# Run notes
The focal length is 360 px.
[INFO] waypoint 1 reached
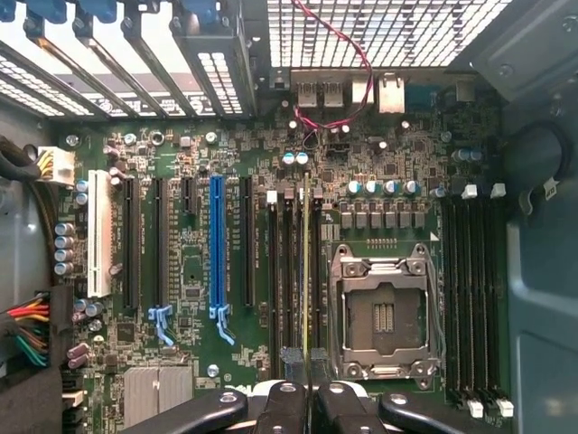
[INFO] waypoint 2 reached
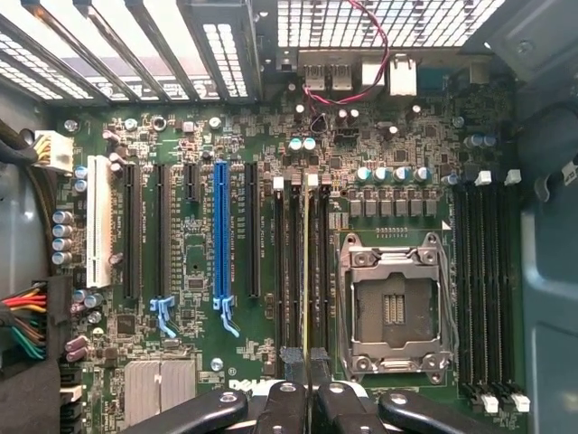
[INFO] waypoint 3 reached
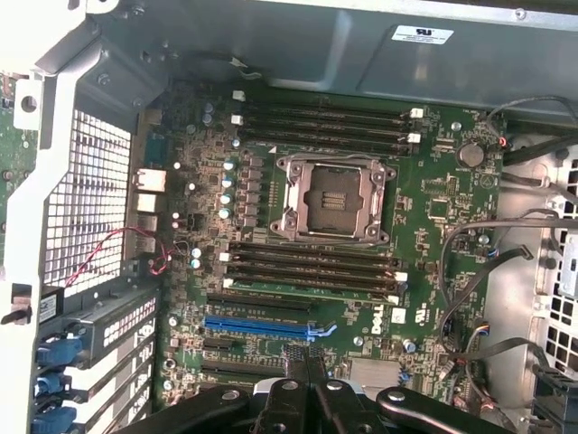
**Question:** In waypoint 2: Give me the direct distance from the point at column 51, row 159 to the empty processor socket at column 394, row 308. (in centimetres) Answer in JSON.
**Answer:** {"value_cm": 24.4}

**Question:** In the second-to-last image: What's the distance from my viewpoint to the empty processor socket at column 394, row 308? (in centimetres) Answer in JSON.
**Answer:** {"value_cm": 24.2}

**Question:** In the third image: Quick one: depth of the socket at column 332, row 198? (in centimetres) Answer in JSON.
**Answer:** {"value_cm": 30.8}

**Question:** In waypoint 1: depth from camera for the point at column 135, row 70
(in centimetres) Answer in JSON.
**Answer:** {"value_cm": 18.3}

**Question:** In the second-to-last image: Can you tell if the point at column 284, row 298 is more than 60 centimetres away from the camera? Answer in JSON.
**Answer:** {"value": false}

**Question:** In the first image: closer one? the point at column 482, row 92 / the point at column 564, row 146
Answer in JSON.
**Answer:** {"value": "point at column 564, row 146"}

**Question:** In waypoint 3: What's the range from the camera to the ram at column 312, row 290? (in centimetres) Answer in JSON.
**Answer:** {"value_cm": 30.3}

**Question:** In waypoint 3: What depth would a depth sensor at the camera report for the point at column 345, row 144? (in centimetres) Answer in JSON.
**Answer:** {"value_cm": 30.6}

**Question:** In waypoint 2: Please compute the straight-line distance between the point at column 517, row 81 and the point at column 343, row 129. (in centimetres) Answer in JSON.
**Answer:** {"value_cm": 13.1}

